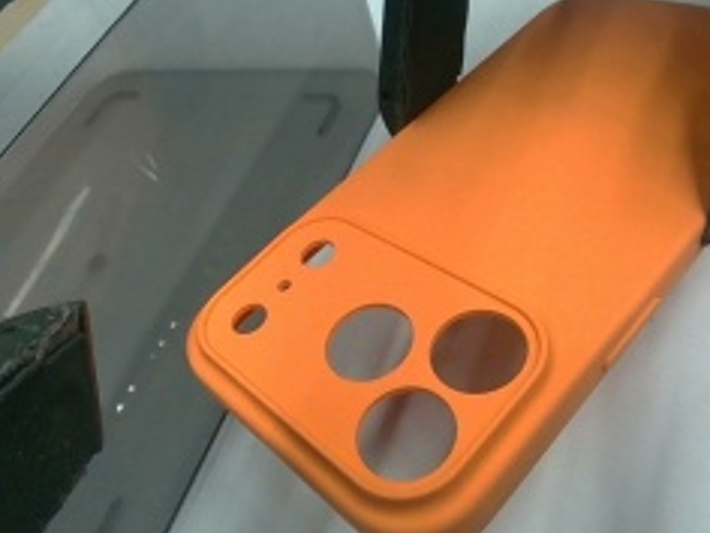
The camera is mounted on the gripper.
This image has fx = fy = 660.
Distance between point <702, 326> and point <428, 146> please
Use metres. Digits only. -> 0.084
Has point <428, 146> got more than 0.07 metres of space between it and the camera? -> Yes.
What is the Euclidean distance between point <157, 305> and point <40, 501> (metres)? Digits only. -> 0.151
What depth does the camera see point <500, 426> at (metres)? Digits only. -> 0.105
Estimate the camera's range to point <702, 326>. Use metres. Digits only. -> 0.166
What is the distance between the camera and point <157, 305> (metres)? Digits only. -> 0.222
